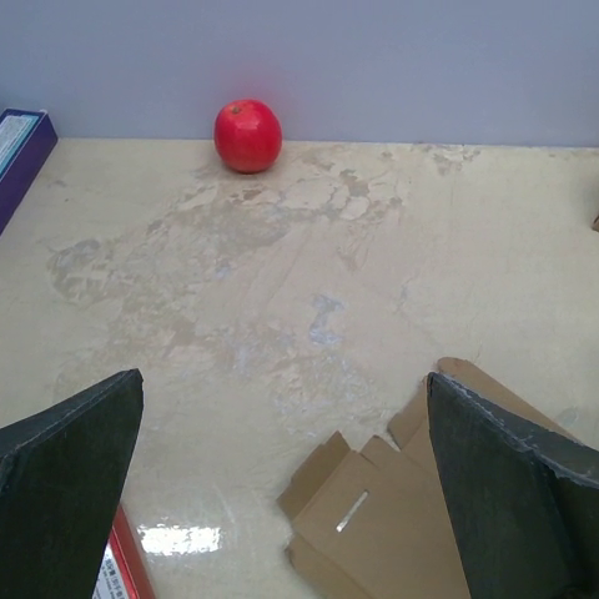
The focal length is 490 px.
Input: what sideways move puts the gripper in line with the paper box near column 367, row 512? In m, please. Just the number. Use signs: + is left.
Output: -0.054
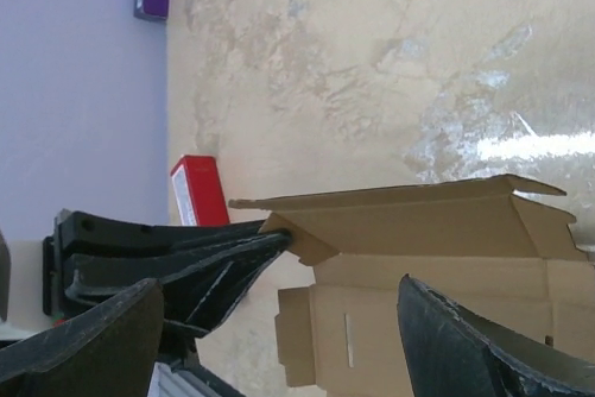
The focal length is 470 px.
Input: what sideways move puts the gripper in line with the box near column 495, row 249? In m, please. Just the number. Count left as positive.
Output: -0.115
